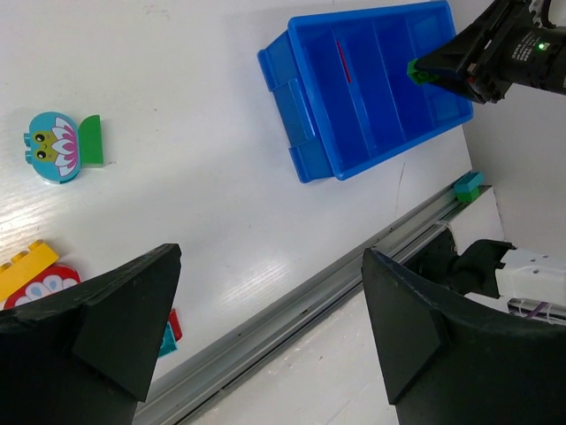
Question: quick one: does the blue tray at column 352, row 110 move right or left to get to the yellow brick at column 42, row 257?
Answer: Left

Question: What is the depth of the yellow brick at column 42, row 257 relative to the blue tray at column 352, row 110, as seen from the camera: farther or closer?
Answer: Closer

